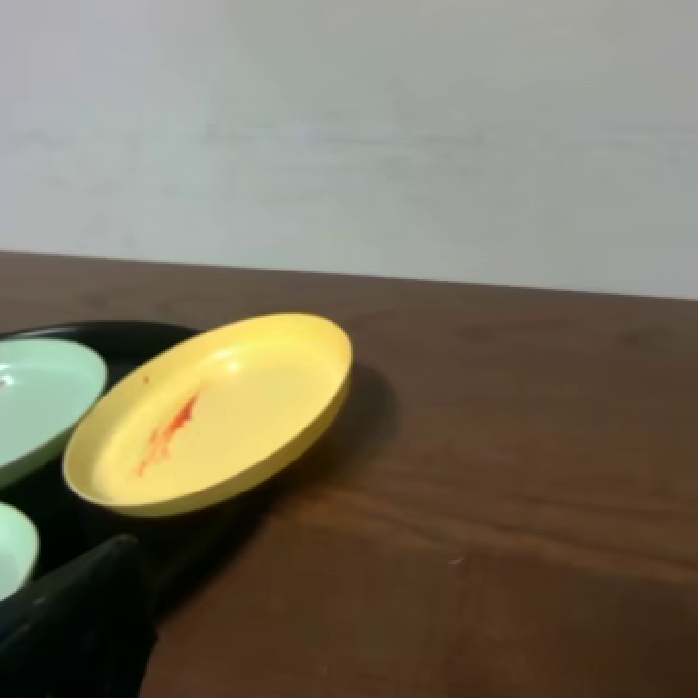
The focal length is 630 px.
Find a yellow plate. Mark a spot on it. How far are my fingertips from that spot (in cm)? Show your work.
Where the fingertips would meet: pixel (440, 577), depth ≈ 9.5 cm
Yellow plate: pixel (212, 412), depth ≈ 40.8 cm
Ahead = object depth − fingertip depth = 40.8 − 9.5 = 31.3 cm
Right of the fingertips ≈ -14.9 cm
Down from the fingertips ≈ 0.8 cm
Total distance = √(ahead² + right² + down²) = √(31.3² + (-14.9)² + 0.8²) = 34.7 cm
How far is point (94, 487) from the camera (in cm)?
35.5
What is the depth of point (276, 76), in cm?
58.9
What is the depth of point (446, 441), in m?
0.408
